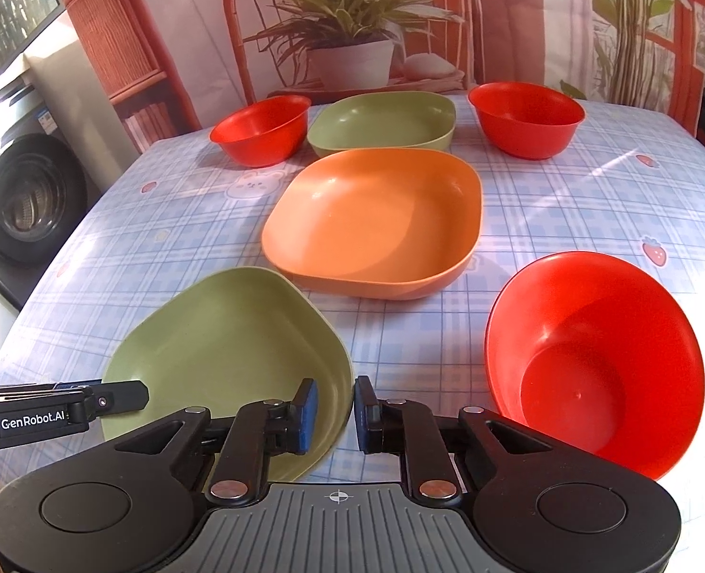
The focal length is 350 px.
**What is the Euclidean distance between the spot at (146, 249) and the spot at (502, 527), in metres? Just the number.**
0.364

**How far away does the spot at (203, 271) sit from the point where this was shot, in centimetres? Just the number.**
27.0

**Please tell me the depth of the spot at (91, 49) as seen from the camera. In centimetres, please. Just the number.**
44.3

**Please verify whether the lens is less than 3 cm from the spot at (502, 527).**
no

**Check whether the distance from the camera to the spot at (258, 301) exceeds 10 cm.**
yes

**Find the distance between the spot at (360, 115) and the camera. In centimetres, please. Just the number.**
37.2

